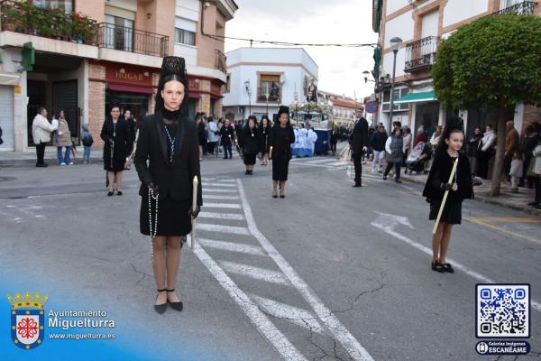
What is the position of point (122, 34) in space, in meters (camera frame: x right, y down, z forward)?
(-7.42, -7.28, 24.09)

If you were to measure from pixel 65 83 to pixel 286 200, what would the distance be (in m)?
17.0

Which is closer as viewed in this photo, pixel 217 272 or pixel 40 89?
pixel 217 272

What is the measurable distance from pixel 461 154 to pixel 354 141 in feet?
23.7

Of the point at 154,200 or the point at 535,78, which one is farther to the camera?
the point at 535,78

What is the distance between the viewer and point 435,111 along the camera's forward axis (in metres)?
20.7

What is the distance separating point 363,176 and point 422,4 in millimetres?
10631

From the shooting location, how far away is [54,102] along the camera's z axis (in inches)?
922

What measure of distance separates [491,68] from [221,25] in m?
24.3

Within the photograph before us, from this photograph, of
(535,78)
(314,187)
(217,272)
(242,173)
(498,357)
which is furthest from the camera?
(242,173)

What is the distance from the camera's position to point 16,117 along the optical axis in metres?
19.4

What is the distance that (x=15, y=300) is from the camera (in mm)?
3994

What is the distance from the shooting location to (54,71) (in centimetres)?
2333

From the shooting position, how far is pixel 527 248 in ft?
22.6

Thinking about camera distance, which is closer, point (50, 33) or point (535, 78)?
point (535, 78)

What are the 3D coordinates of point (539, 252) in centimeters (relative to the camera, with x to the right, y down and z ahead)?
(374, 100, 670)

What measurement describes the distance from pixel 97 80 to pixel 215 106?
1063 centimetres

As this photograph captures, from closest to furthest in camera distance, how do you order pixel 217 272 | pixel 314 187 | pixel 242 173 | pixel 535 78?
pixel 217 272
pixel 535 78
pixel 314 187
pixel 242 173

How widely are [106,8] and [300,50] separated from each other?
31.0 metres

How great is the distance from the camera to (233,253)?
6.01m

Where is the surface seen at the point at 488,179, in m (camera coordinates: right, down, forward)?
(7.07, -0.04, 15.63)

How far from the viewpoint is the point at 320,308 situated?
14.1ft

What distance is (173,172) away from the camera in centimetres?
400
